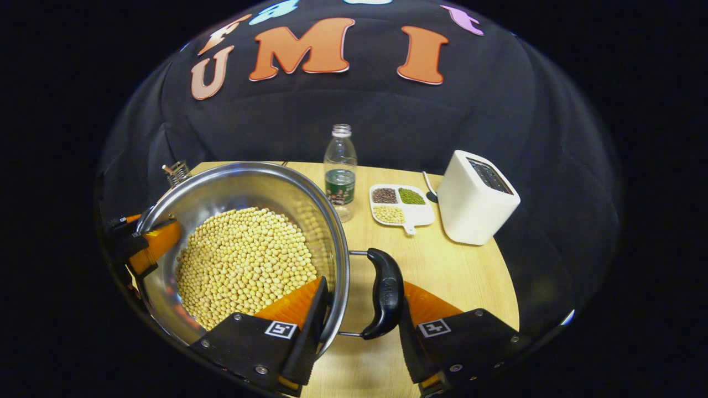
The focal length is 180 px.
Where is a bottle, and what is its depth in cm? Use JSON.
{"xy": [340, 155], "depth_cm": 27.7}
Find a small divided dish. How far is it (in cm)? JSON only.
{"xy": [418, 214], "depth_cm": 38.7}
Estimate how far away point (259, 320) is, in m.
0.056
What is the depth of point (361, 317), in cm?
21.2
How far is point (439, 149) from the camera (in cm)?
59.6
